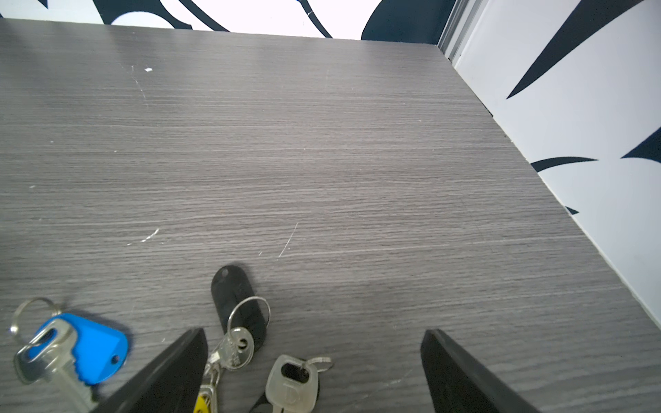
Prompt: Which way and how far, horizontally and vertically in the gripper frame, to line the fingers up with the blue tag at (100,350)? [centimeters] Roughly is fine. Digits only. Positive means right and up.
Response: -11, -3

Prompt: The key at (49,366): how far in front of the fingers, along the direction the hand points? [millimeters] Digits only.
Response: 7

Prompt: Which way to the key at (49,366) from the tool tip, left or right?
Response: left

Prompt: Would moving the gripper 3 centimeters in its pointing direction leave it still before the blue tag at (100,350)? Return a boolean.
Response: False

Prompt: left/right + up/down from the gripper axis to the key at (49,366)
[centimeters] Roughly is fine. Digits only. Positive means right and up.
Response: -14, -3

